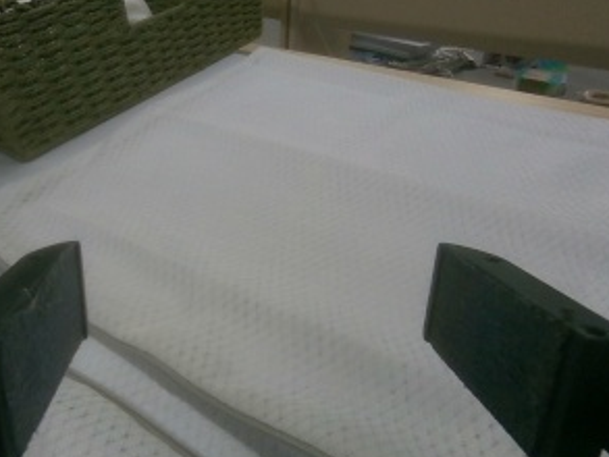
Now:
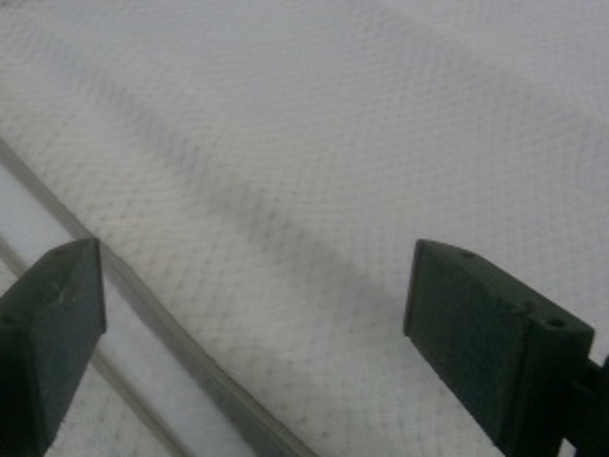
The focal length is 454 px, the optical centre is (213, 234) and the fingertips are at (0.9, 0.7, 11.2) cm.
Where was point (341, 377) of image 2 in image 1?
[349, 407]
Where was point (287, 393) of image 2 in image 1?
[297, 419]
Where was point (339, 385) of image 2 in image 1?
[348, 412]
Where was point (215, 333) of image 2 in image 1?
[222, 385]
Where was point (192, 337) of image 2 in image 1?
[207, 393]
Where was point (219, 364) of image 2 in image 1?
[232, 407]
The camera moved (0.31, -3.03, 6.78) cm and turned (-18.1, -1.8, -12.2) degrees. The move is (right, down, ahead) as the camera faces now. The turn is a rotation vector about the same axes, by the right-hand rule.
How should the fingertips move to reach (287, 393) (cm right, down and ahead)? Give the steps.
Same point in image 1: (297, 419)
Lens distortion: small
Without the rotation = (297, 419) rotated by (18.1, 1.8, 12.2) degrees = (281, 281)
Parallax in y = 281 - 393 = -112 px
Pixels from centre = 281 - 234 = 47 px
Depth = (focal length * move down - pixels from centre * move ahead) / parallax = (454 * (-3.03) - 47 * 6.78) / (-112) = (-1375.62 - 318.66) / (-112) = -1694.28 / (-112) = 15.1 cm
Right of the camera = (x - centre x) * depth / focal length = (287 - 213) * 15.1 / 454 = 2.5 cm
Down from the camera = (y - centre y) * depth / focal length = (393 - 234) * 15.1 / 454 = 5.3 cm
From the fingertips = (right, down, depth) - fingertips = (2.5, 5.3, 15.1) - (0.9, 0.7, 11.2) = (1.6, 4.6, 3.9) cm
Between the fingers? no
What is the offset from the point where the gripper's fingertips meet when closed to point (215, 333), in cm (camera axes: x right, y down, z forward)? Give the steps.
Same point in image 1: (222, 385)
Lens distortion: small
Without the rotation = (222, 385) rotated by (18.1, 1.8, 12.2) degrees = (220, 237)
Parallax in y = 237 - 333 = -96 px
Pixels from centre = 237 - 234 = 3 px
Depth = (focal length * move down - pixels from centre * move ahead) / parallax = (454 * (-3.03) - 3 * 6.78) / (-96) = (-1375.62 - 20.34) / (-96) = -1395.96 / (-96) = 14.5 cm
Right of the camera = (x - centre x) * depth / focal length = (215 - 213) * 14.5 / 454 = 0.1 cm
Down from the camera = (y - centre y) * depth / focal length = (333 - 234) * 14.5 / 454 = 3.2 cm
From the fingertips = (right, down, depth) - fingertips = (0.1, 3.2, 14.5) - (0.9, 0.7, 11.2) = (-0.8, 2.5, 3.3) cm
Between the fingers? no
